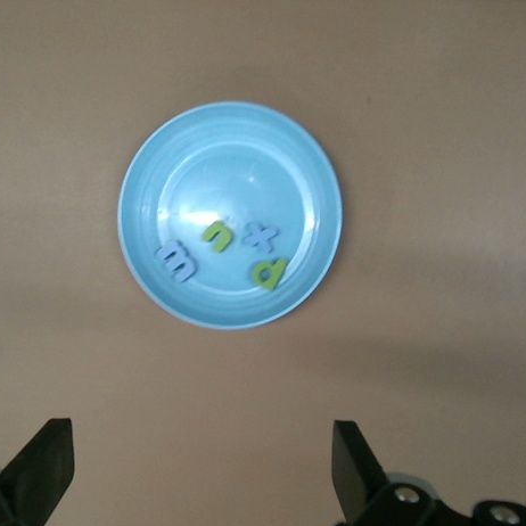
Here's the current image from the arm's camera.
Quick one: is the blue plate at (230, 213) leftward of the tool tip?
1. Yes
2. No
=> 2
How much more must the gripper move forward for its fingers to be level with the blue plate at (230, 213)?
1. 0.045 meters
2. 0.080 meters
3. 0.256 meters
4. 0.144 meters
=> 3
